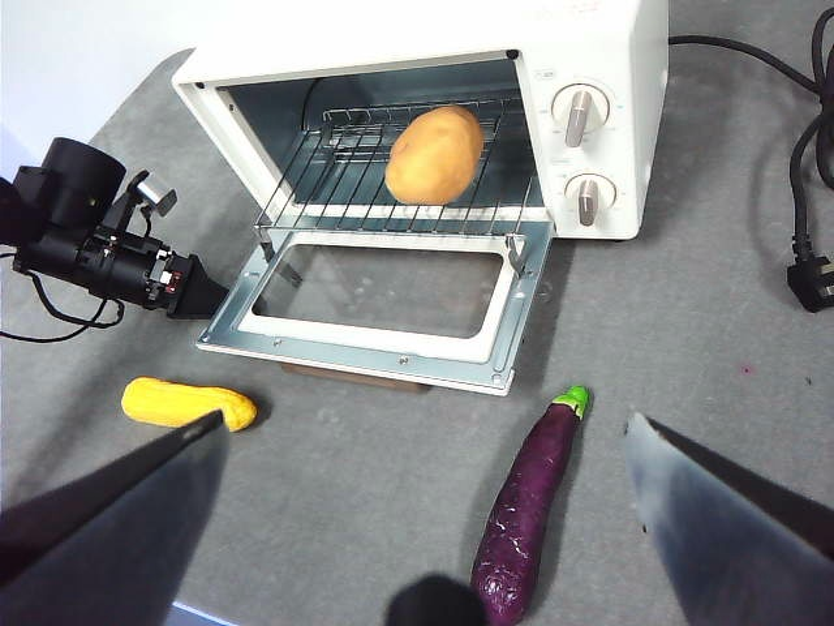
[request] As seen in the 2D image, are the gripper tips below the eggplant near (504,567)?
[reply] no
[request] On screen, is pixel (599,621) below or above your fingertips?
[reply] below
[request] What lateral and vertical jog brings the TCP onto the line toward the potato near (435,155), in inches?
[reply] 0.3 right and 0.9 up
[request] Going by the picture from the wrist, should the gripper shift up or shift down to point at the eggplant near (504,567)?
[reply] down
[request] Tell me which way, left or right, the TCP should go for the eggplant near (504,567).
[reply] right
